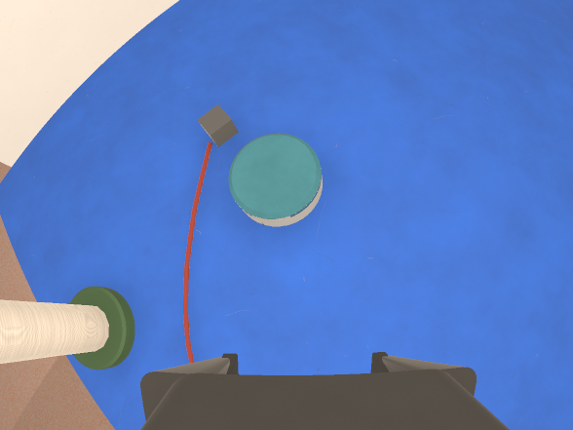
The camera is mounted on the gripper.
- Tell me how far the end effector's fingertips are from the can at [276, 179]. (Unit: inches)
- Approximately 7.3 in.
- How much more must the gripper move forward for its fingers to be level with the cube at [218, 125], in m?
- I'd say 0.179 m.
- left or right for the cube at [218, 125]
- Left, I think.
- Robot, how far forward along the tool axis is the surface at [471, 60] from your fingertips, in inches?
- Something like 7.4 in.
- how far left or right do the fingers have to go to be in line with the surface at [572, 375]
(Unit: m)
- It comes to 0.290 m to the right.
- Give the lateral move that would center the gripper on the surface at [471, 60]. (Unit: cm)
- Looks like 21.4 cm to the right.
